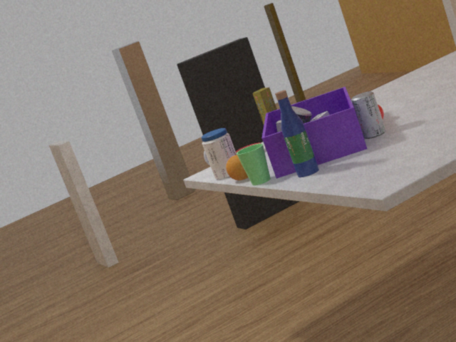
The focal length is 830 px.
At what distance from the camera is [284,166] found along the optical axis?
226.2cm

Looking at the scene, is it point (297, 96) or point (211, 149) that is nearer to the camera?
point (211, 149)

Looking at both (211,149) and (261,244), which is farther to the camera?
(261,244)

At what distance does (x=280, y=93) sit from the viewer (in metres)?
2.147

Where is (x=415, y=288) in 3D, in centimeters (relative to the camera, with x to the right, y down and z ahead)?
(63.6, 39.9, 281.4)

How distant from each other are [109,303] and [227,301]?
736mm

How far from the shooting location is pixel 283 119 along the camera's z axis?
216.1 centimetres

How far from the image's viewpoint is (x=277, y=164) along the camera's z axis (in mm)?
2262

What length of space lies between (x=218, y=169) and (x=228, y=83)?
1.663 m

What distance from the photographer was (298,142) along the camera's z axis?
7.086ft

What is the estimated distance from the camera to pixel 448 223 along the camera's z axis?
3.276 metres

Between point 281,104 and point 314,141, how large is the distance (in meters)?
0.157

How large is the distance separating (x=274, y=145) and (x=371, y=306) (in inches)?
33.14

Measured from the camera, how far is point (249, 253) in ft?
12.424

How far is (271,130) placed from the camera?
2.507 meters

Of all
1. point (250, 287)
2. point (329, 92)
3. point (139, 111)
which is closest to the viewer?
point (329, 92)

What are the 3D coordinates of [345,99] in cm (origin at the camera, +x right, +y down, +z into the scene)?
(36.5, -22.3, 257.8)

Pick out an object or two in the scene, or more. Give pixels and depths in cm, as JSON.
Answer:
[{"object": "cup", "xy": [255, 164], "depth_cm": 225.5}, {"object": "jar", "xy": [218, 151], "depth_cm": 246.3}]
